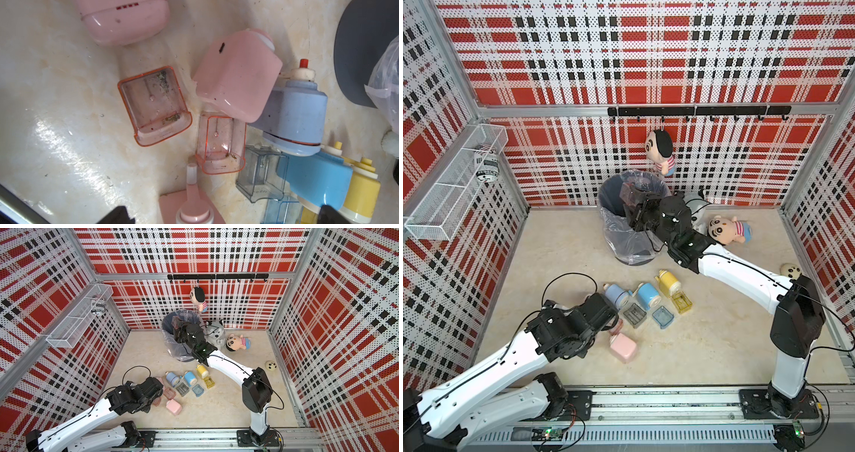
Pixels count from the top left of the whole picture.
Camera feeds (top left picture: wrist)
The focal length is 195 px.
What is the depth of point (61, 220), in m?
0.187
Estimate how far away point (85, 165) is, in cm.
19.0
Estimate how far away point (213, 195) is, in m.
0.262
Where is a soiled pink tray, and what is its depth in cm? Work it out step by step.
Location: (154, 105)
Opposite edges: (145, 72), (166, 138)
Apparent size = √((166 - 145)² + (138 - 72)²) = 69 px
True size ≈ 7.0 cm
Distance = focal length · true size / apparent size = 195 · 7.0 / 69 = 19.8 cm
